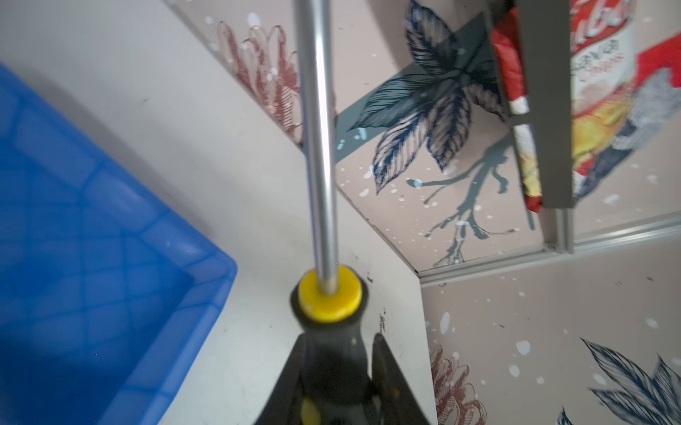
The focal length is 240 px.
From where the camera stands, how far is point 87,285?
0.577ft

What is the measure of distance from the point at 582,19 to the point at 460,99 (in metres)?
0.188

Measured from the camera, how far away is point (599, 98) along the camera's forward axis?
30.5cm

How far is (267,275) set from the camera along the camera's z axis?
0.317 meters

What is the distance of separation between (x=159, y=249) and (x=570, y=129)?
45.1 centimetres

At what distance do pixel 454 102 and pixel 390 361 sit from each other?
477mm

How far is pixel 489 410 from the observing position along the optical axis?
60.8 cm

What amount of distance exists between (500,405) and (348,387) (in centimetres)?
79.1

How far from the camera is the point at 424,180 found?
1.910 feet

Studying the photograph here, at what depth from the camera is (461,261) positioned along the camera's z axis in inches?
32.03

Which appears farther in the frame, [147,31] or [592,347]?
[592,347]

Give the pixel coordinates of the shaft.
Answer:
[320,147]

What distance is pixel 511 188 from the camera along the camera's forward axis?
576 mm

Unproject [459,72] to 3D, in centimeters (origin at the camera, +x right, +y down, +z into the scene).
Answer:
(20.5, -21.4, 40.5)

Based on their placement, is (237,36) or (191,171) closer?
(191,171)

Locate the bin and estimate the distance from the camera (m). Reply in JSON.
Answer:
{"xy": [110, 258], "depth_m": 0.191}

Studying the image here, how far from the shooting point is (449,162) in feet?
1.768

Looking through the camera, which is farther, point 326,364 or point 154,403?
point 154,403

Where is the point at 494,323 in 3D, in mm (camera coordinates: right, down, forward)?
(454, 316, 697)
